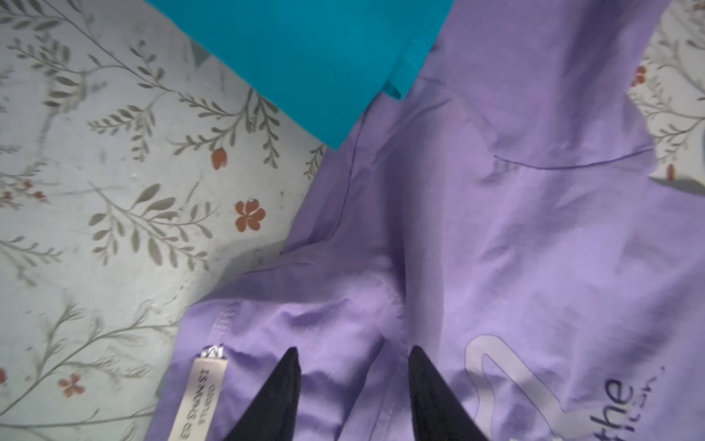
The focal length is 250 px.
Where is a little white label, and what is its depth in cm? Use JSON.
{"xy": [196, 408], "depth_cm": 13.7}
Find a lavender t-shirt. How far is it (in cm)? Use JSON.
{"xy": [488, 237], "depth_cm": 13.4}
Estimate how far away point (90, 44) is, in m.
0.118
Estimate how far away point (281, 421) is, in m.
0.072
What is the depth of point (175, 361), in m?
0.134
